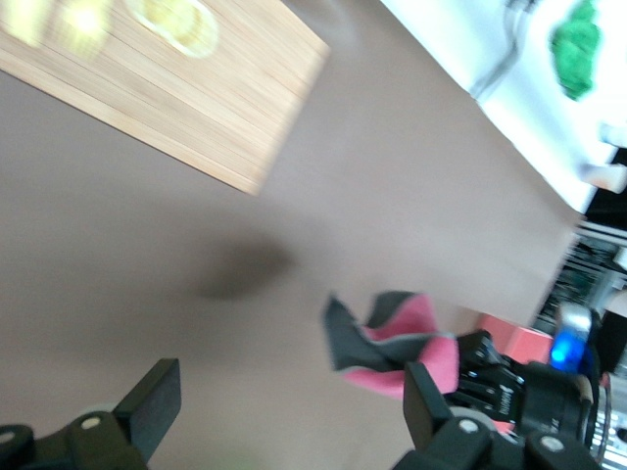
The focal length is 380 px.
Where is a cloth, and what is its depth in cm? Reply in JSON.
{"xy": [370, 352], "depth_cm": 32.8}
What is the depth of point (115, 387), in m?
0.525
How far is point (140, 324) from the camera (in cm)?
51.9
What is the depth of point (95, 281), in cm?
47.2
